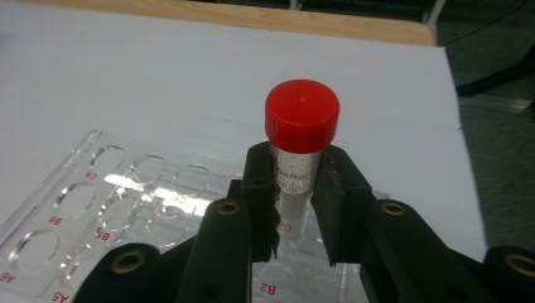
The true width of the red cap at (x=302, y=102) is 1.7 centimetres.
